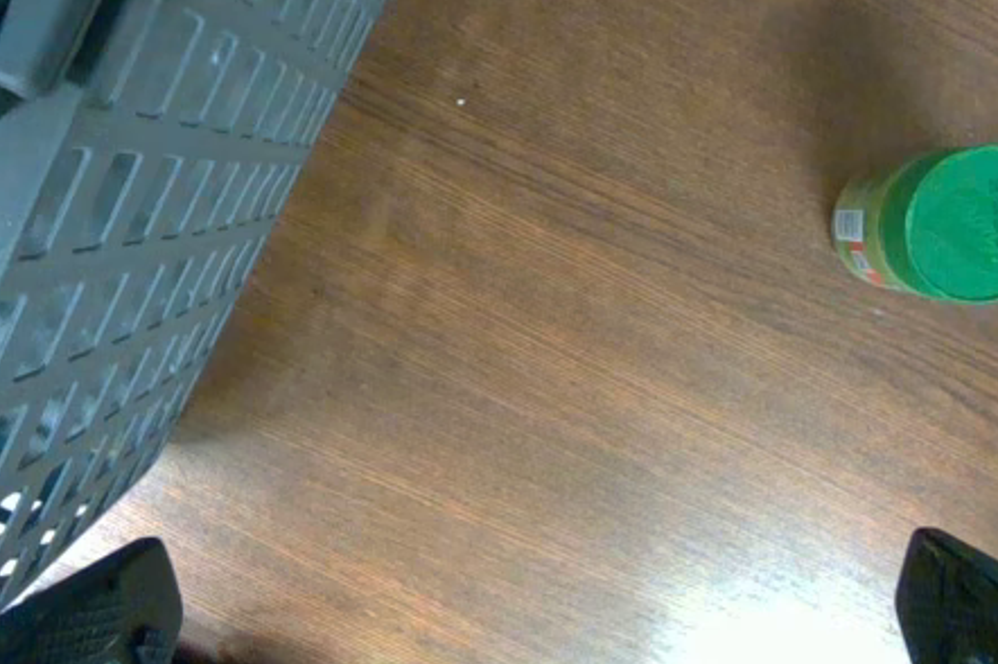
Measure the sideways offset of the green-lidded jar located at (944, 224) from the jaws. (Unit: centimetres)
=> 16.6 centimetres to the right, approximately.
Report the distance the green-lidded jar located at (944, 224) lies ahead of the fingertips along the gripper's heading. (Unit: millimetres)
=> Roughly 220 millimetres ahead of the tips.
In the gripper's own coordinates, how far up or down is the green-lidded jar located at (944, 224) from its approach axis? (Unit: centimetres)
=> Shift 2.7 centimetres down.
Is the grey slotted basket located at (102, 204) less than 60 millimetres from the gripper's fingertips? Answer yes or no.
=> No.
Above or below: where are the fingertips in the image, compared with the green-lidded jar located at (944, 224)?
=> In the image, the fingertips are below the green-lidded jar located at (944, 224).
